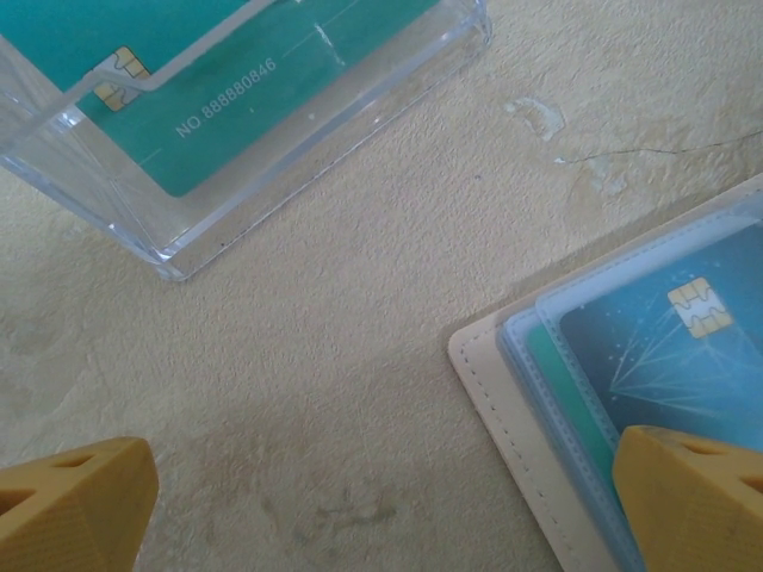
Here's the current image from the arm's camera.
Looking across the image horizontally, which side of the teal card at <181, 130> are the gripper fingers on?
Answer:
right
Assuming the gripper does not move, does the blue credit card at <665, 348> need to slide leftward to line up with it? Answer yes or no.
Answer:
Yes
Which vertical direction in the image is the teal card at <181, 130> from the blue credit card at <665, 348>? Answer up or down.
Answer:
up
